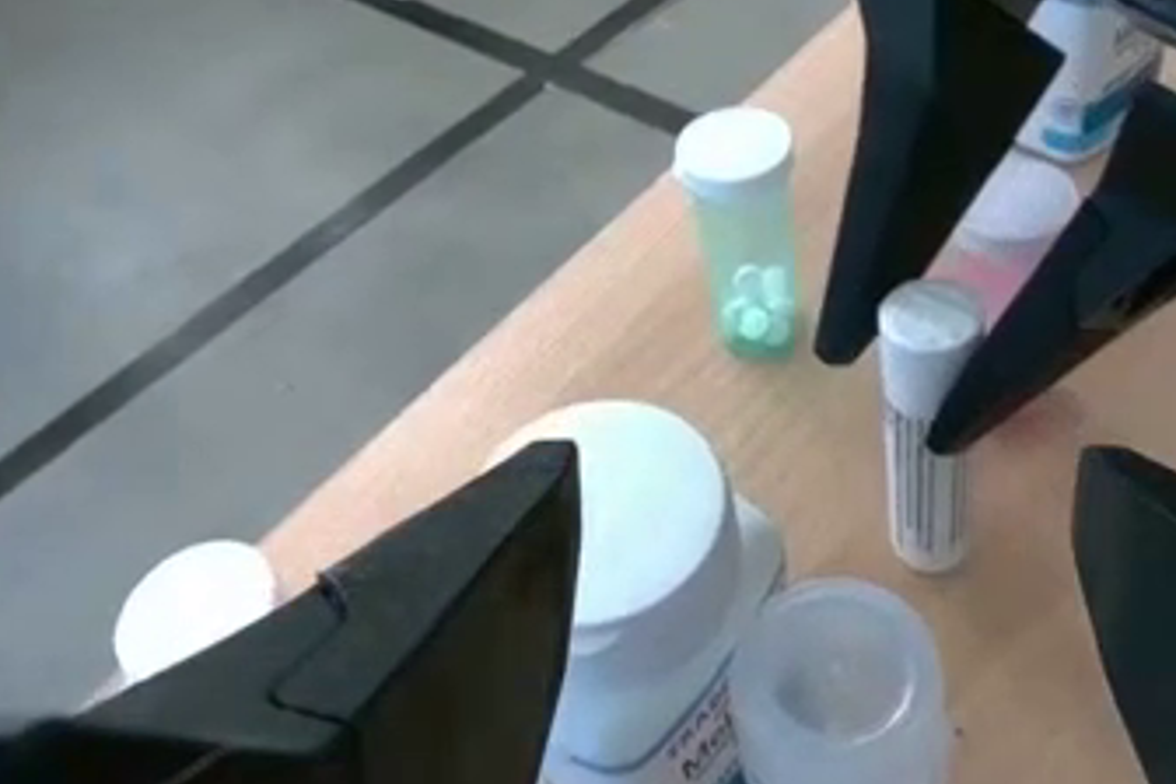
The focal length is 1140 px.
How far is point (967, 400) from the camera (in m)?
0.197
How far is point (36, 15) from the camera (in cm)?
254.3
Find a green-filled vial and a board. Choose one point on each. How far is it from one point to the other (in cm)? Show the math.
Green-filled vial: pixel (743, 222), depth ≈ 26.2 cm
Board: pixel (810, 463), depth ≈ 26.5 cm
Gap in the image plane ≈ 5.8 cm
Depth gap = 26.5 − 26.2 = 0.3 cm
Straight-line distance = √(gap in the image plane² + depth gap²) = √(5.8² + 0.3²) = 5.8 cm
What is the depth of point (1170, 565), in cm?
8.7
